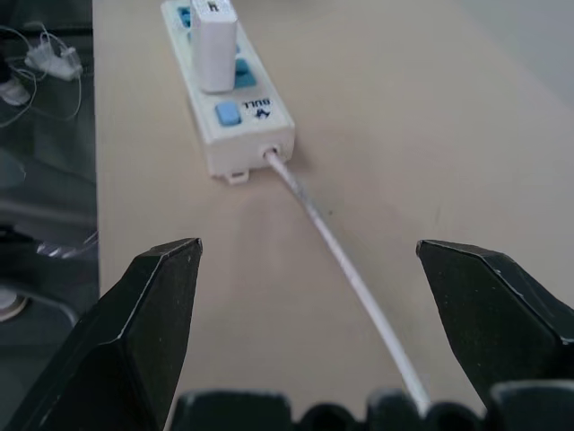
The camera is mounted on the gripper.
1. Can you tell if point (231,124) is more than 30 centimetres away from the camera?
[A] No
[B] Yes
A
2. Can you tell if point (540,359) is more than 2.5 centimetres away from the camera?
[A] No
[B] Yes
B
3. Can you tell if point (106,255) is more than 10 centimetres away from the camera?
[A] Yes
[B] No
A
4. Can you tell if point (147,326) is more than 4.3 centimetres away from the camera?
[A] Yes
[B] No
A
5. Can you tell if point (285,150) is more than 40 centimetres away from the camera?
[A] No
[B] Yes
A
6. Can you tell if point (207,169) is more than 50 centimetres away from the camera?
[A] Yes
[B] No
B
